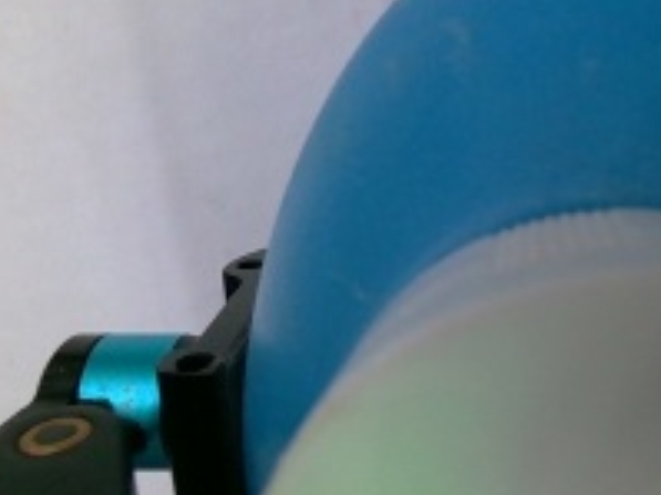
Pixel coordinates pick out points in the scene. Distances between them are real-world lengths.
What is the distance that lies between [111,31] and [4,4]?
0.108ft

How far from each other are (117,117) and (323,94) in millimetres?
64

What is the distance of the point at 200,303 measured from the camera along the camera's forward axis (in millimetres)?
241

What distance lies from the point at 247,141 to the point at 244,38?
0.03m

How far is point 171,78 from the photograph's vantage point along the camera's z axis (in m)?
0.23

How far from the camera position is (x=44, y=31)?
0.23 meters

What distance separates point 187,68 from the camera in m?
0.22

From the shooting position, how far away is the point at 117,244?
244mm

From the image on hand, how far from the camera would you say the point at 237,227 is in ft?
0.76

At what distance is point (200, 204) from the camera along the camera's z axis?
0.23 meters

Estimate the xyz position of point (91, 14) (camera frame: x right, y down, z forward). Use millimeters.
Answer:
(-68, -68, 228)

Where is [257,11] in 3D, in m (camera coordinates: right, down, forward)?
(-0.020, -0.067, 0.215)

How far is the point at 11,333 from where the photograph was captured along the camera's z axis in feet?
0.86

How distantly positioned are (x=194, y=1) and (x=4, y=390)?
148mm

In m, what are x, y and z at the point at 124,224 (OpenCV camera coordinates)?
(-0.063, -0.007, 0.242)

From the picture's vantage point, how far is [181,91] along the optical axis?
22.7 cm

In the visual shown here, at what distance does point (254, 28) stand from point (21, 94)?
0.251ft

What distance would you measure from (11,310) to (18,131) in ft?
0.20
